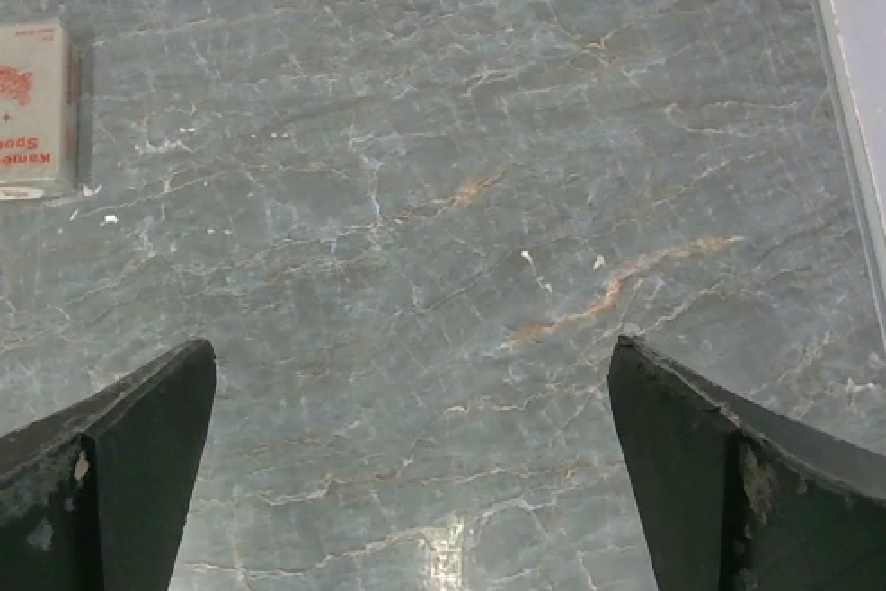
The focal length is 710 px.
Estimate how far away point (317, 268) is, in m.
0.445
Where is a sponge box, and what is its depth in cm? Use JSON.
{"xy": [13, 117], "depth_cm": 43.2}
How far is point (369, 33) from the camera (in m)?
0.495
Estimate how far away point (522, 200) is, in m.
0.466
